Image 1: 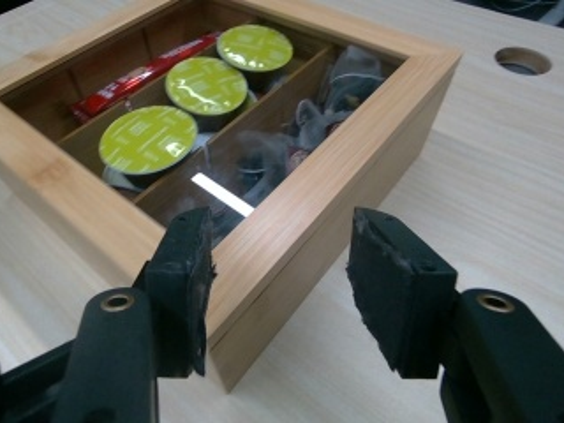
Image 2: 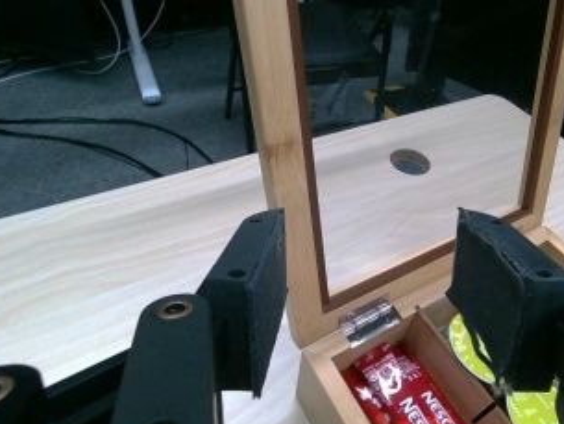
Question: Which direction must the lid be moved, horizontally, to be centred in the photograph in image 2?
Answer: left

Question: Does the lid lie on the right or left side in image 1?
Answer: left

